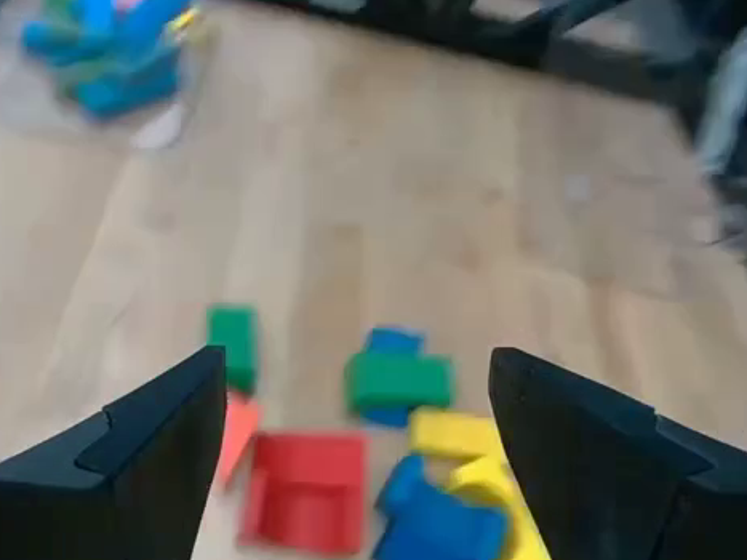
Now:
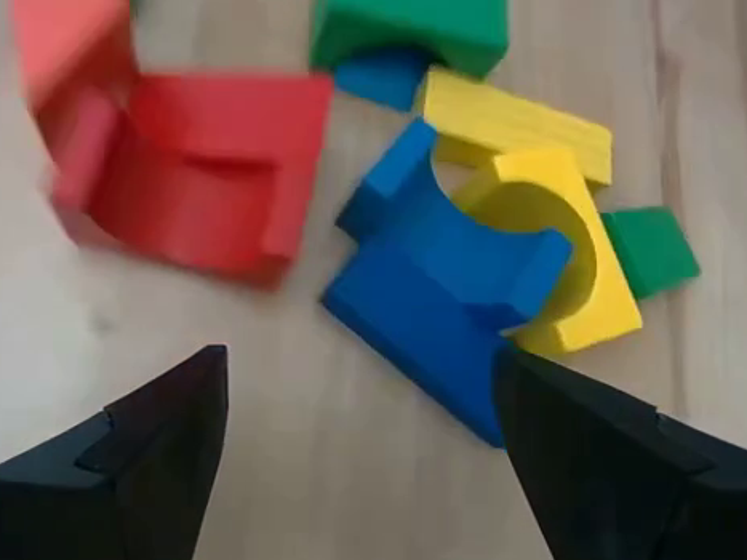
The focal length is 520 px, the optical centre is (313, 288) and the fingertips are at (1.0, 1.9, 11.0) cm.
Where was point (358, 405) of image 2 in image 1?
out of view
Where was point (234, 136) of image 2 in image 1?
[319, 473]
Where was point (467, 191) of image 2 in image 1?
[445, 484]
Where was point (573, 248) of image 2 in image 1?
[509, 520]
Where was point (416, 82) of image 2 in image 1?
[409, 416]
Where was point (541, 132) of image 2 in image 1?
[483, 436]
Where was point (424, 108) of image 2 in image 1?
[414, 436]
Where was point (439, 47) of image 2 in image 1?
[416, 401]
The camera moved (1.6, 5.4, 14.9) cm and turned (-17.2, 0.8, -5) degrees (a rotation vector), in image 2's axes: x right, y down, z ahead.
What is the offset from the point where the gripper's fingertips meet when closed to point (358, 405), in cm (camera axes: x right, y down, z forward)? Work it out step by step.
Same point in image 1: out of view, so can't triangulate
Depth by eye ≈ 14.9 cm
Right of the camera = (x − centre x) × depth ÷ focal length = (358 − 313) × 14.9 ÷ 520 = 1.3 cm
Down from the camera = (y − centre y) × depth ÷ focal length = (405 − 288) × 14.9 ÷ 520 = 3.4 cm
From the fingertips = (right, down, depth) − fingertips = (1.3, 3.4, 14.9) − (1.0, 1.9, 11.0) = (0.3, 1.5, 3.9) cm
If I closed now, would that point be between the fingertips? no
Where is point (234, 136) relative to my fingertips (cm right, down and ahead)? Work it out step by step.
Same point in image 1: (319, 473)
Lens distortion: small
Without the rotation = (319, 473) rotated by (17.2, -0.8, 5) degrees = (303, 309)
Parallax in y = 309 − 136 = 173 px
Pixels from centre = 309 − 288 = 21 px
Depth = (focal length × move down − pixels from centre × move ahead) ÷ parallax = (520 × 5.4 − 21 × 14.9) ÷ 173 = (2808 − 312.9) ÷ 173 = 2495.1 ÷ 173 = 14.4 cm
Right of the camera = (x − centre x) × depth ÷ focal length = (234 − 313) × 14.4 ÷ 520 = -2.2 cm
Down from the camera = (y − centre y) × depth ÷ focal length = (136 − 288) × 14.4 ÷ 520 = -4.2 cm
From the fingertips = (right, down, depth) − fingertips = (-2.2, -4.2, 14.4) − (1.0, 1.9, 11.0) = (-3.2, -6.1, 3.4) cm
If I closed now, would that point be between the fingertips? no
